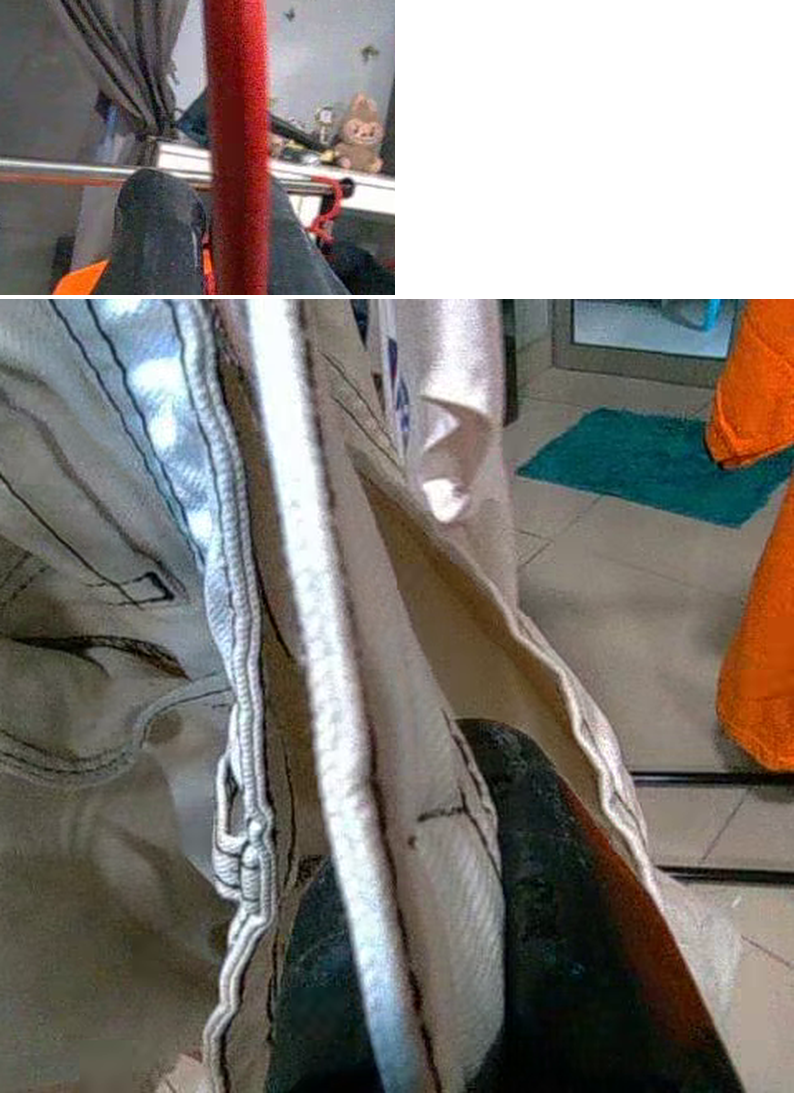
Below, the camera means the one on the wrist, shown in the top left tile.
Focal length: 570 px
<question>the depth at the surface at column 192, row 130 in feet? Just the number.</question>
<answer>4.2</answer>
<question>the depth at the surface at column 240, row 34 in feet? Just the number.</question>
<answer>0.2</answer>
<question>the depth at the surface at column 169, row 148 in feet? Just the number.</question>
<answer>4.0</answer>
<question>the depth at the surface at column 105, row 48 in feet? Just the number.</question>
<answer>4.3</answer>
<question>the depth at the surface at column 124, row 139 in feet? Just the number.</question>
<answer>4.5</answer>
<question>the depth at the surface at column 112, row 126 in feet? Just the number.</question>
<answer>4.5</answer>
